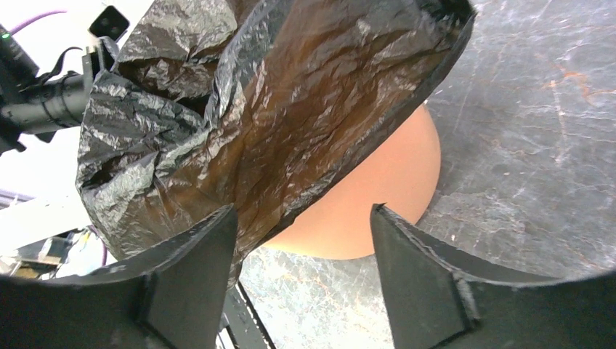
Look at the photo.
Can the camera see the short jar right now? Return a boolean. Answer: False
